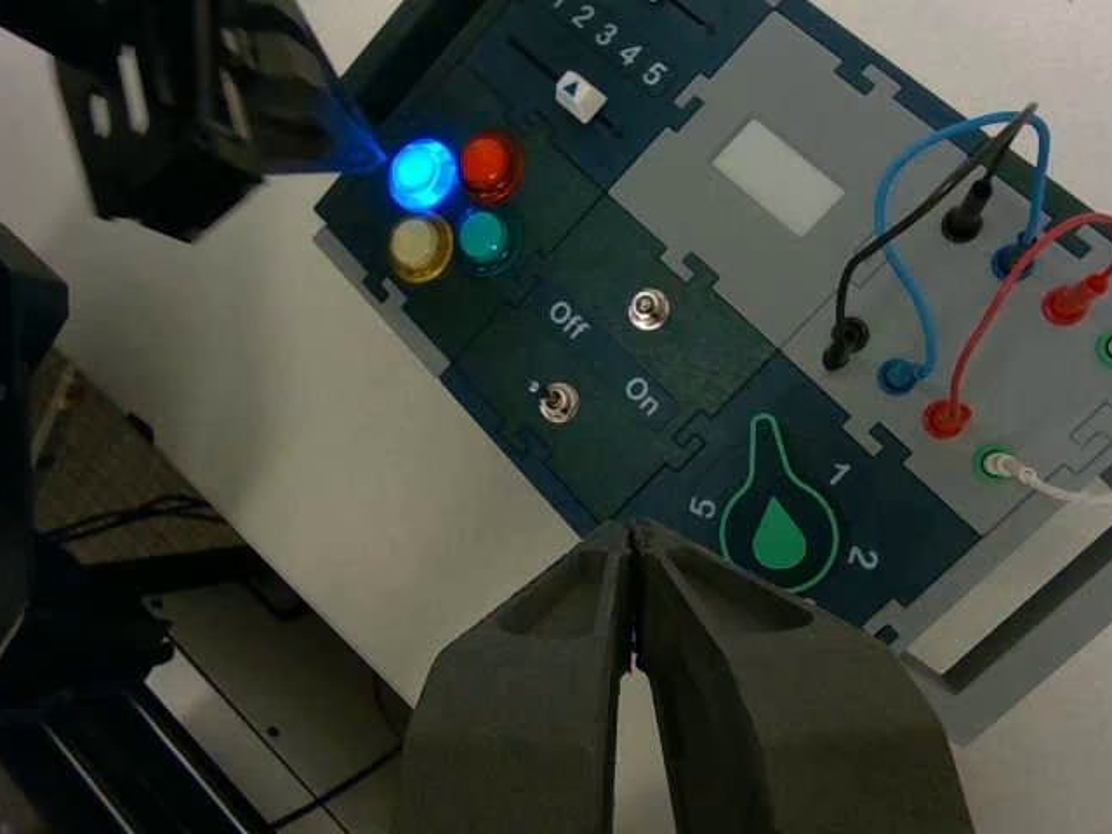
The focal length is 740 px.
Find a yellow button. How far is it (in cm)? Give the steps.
Pixel: (423, 233)
Opposite edges: (421, 216), (421, 282)
Span in pixels = 282 - 216 = 66 px
Physical span ~ 2.9 cm
Depth = focal length * physical span / span in pixels = 740 * 2.9 / 66 = 32.5 cm
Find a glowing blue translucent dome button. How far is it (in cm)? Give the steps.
Pixel: (423, 169)
Opposite edges: (423, 139), (423, 209)
Span in pixels = 209 - 139 = 70 px
Physical span ~ 3.1 cm
Depth = focal length * physical span / span in pixels = 740 * 3.1 / 70 = 32.8 cm
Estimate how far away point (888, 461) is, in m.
0.27
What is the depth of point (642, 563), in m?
0.12
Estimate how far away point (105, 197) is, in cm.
20.8
